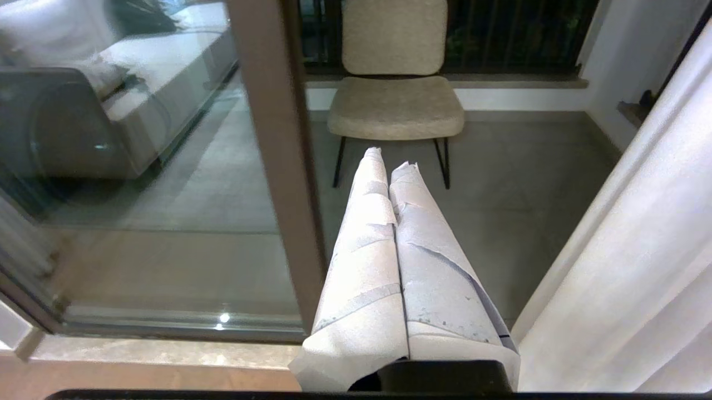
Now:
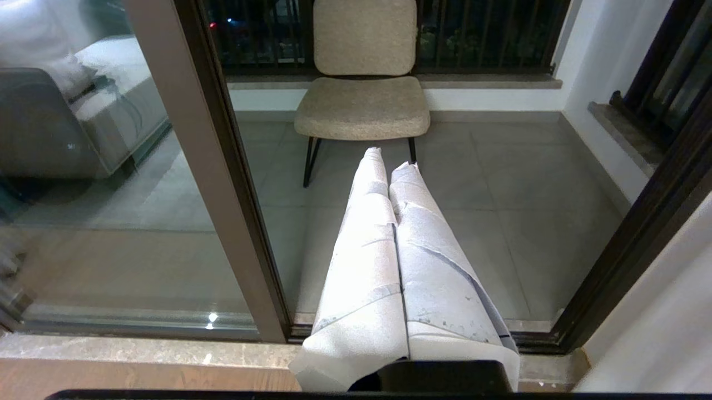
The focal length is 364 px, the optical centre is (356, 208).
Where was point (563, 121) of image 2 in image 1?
[588, 122]
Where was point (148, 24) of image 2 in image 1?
[253, 22]
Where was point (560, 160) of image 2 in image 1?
[589, 160]
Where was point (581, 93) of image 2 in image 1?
[607, 93]
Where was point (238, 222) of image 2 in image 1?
[306, 224]
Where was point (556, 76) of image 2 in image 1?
[582, 76]
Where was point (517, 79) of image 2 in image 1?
[543, 79]
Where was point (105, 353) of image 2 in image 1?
[148, 356]
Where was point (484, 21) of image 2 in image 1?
[511, 21]
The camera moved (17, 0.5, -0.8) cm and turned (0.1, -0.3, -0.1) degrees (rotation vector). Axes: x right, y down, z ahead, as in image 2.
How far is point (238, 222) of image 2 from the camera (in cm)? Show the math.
Match in image 1: (306, 224)
Lens distortion: small
Corrected for the turn = (306, 224) rotated by (-0.1, 0.3, 0.1) degrees = (308, 225)
Parallax in x = 308 - 238 = 70 px
Pixels from centre = 308 - 356 = -48 px
Depth = (focal length * move right - pixels from centre * move ahead) / parallax = (364 * 17 - (-48) * (-0.8)) / 70 = (6188 - 38.4) / 70 = 6149.6 / 70 = 87.9 cm
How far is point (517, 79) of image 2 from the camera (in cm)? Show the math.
Match in image 1: (543, 79)
Lens distortion: small
Corrected for the turn = (543, 79) rotated by (-0.1, 0.3, 0.1) degrees = (546, 80)
Parallax in x = 546 - 517 = 29 px
Pixels from centre = 546 - 356 = 190 px
Depth = (focal length * move right - pixels from centre * move ahead) / parallax = (364 * 17 - 190 * (-0.8)) / 29 = (6188 - (-152)) / 29 = 6340 / 29 = 218.6 cm
